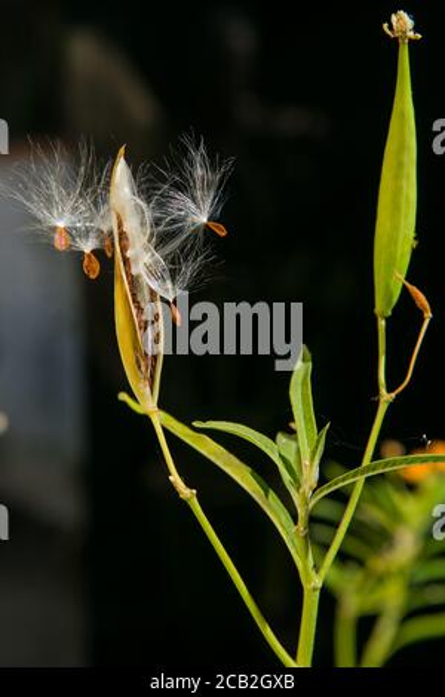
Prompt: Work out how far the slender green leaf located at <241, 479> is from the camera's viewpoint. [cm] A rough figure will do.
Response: Approx. 44 centimeters

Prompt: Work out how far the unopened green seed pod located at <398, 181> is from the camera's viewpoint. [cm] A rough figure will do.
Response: Approx. 42 centimeters

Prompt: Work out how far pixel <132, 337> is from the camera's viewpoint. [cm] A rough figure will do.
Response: Approx. 42 centimeters

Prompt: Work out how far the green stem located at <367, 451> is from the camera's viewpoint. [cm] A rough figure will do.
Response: Approx. 43 centimeters

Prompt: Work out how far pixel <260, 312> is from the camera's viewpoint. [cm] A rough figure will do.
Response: Approx. 48 centimeters

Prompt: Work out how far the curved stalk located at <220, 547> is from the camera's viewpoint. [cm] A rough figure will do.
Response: Approx. 42 centimeters

